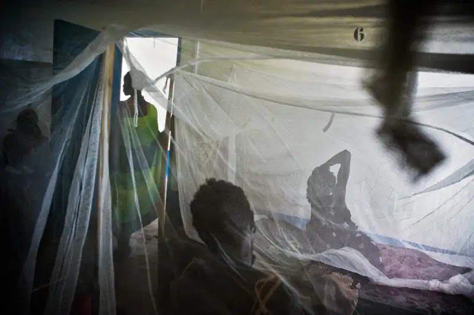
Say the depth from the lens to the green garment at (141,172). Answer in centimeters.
It's 385.0 centimeters away.

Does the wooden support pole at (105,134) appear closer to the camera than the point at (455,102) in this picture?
no

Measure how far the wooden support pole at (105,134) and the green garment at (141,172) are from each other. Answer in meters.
approx 0.394 meters

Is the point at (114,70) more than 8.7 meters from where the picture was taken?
no

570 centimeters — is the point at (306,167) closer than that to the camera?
yes

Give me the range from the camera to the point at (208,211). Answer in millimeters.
About 3611 millimeters from the camera.

